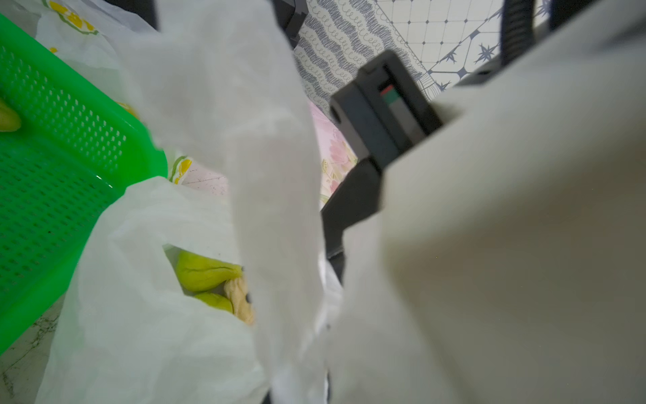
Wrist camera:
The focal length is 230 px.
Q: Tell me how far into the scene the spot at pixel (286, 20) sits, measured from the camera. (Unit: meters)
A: Close to 0.472 meters.
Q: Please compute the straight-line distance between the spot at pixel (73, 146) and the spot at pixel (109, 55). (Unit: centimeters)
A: About 12.1 centimeters.
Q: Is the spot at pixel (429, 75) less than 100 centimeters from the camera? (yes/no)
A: yes
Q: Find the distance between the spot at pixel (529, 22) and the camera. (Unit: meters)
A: 0.070 meters.
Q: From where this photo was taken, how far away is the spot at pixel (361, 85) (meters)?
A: 0.084 meters, roughly.
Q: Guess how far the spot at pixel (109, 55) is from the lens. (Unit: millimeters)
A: It's roughly 295 millimeters from the lens.
